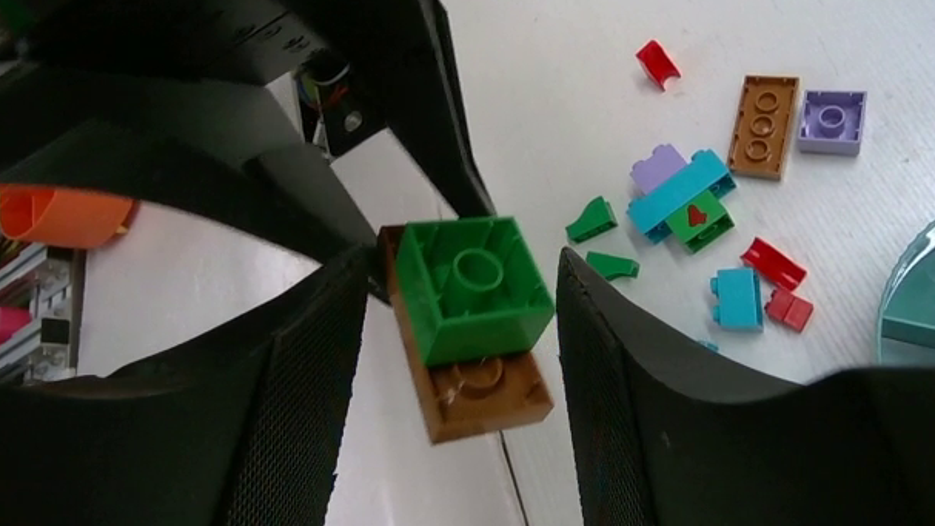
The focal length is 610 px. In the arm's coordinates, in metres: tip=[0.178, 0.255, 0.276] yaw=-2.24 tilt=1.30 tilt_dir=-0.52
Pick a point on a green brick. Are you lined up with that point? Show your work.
Green brick: at (476, 298)
Going straight down, the gripper lands at: (478, 268)
Gap right in the image ≈ 0.001 m
Gap up in the image ≈ -0.008 m
Image right, in the arm's axes = (cos(yaw), sin(yaw)) = (cos(-2.24), sin(-2.24)) = (-0.620, -0.784)
Image up, in the arm's axes = (-sin(yaw), cos(yaw)) = (0.784, -0.620)
Move = gap right × image right + gap up × image up = 0.001 × (-0.620, -0.784) + (-0.008) × (0.784, -0.620) = (-0.007, 0.004) m
Goal = tip + move = (0.178, 0.255) + (-0.007, 0.004) = (0.171, 0.259) m
Distance to move = √((-0.007)² + 0.004²) = 0.008 m
Lined up (within 0.02 m)? 0.008 < 0.02, so yes
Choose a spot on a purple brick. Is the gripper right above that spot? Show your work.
Purple brick: at (832, 121)
Going straight down, the gripper lands at: (478, 268)
Gap right in the image ≈ 0.104 m
Gap up in the image ≈ 0.133 m
Image right, in the arm's axes = (cos(yaw), sin(yaw)) = (cos(-2.24), sin(-2.24)) = (-0.620, -0.784)
Image up, in the arm's axes = (-sin(yaw), cos(yaw)) = (0.784, -0.620)
Move = gap right × image right + gap up × image up = 0.104 × (-0.620, -0.784) + 0.133 × (0.784, -0.620) = (0.040, -0.164) m
Goal = tip + move = (0.178, 0.255) + (0.040, -0.164) = (0.218, 0.091) m
Distance to move = √(0.040² + (-0.164)²) = 0.169 m
Lined up (within 0.02 m)? 0.169 ≥ 0.02, so no
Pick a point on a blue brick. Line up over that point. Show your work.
Blue brick: at (737, 284)
Going straight down, the gripper lands at: (478, 268)
Gap right in the image ≈ 0.039 m
Gap up in the image ≈ 0.037 m (as if seen from straight overhead; perspective puts the point's pixel below the landing spot)
Image right, in the arm's axes = (cos(yaw), sin(yaw)) = (cos(-2.24), sin(-2.24)) = (-0.620, -0.784)
Image up, in the arm's axes = (-sin(yaw), cos(yaw)) = (0.784, -0.620)
Move = gap right × image right + gap up × image up = 0.039 × (-0.620, -0.784) + 0.037 × (0.784, -0.620) = (0.005, -0.054) m
Goal = tip + move = (0.178, 0.255) + (0.005, -0.054) = (0.183, 0.201) m
Distance to move = √(0.005² + (-0.054)²) = 0.054 m
Already lined up (within 0.02 m)? 0.054 ≥ 0.02, so no
